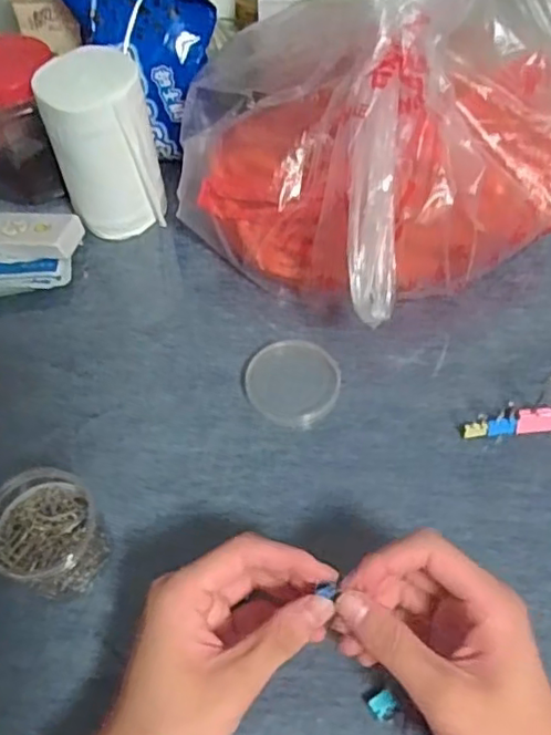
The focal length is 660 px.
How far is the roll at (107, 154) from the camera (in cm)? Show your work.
Endpoints: (75, 49), (137, 236)
Real span ≈ 16.6 cm
Apparent span = √((137 − 75)² + (236 − 49)²) = 197 px
Depth = focal length × real span / apparent span = 660 × 16.6 / 197 = 55.6 cm
